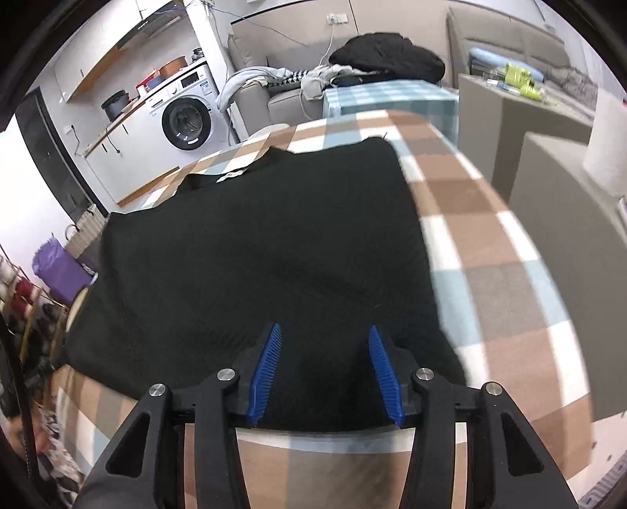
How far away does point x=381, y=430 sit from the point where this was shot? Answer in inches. 4.9 in
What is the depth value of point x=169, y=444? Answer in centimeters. 4.6 cm
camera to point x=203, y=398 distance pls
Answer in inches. 2.4 in
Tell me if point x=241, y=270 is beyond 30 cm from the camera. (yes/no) no
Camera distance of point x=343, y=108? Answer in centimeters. 84.2 cm
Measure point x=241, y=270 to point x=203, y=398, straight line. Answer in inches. 5.8 in
